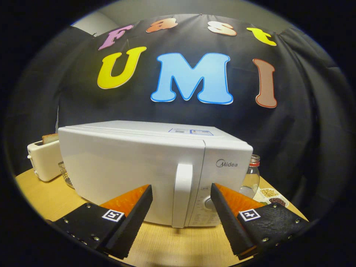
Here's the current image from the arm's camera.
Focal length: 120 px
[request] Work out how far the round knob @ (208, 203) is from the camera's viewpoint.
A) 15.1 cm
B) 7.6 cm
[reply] A) 15.1 cm
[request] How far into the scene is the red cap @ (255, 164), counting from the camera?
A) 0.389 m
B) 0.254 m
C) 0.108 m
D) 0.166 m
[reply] D) 0.166 m
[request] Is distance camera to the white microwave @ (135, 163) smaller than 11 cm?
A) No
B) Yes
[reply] A) No
